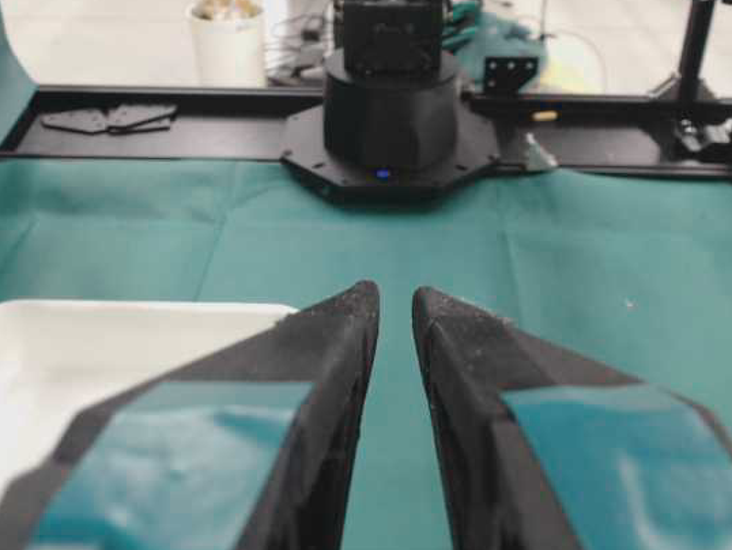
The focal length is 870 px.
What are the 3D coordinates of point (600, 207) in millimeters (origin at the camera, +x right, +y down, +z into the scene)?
(213, -61, 784)

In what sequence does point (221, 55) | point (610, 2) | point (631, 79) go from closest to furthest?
point (221, 55) → point (631, 79) → point (610, 2)

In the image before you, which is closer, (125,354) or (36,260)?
(125,354)

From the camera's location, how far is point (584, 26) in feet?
11.813

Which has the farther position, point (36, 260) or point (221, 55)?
point (221, 55)

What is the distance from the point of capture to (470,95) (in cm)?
97.7

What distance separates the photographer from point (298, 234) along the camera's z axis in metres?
0.738

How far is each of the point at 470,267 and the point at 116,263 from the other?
28.4 cm

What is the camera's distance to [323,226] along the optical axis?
750 millimetres

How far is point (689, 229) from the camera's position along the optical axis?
752 mm

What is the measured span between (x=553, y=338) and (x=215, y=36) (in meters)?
1.568

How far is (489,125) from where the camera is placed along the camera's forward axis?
2.966 ft

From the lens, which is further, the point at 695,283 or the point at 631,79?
the point at 631,79

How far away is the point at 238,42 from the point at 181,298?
1469mm

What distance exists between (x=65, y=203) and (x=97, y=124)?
0.581ft

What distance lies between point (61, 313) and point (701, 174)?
602mm

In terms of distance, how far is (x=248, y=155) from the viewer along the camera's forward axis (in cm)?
86.9

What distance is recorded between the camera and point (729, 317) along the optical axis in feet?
2.101

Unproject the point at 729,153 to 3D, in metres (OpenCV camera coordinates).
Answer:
(0.375, -0.125, 0.886)

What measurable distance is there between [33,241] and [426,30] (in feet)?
1.258

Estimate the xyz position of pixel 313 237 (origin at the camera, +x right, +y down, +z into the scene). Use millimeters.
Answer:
(-44, -32, 734)

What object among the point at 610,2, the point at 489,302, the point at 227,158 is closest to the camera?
the point at 489,302

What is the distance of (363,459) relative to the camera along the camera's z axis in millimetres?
514
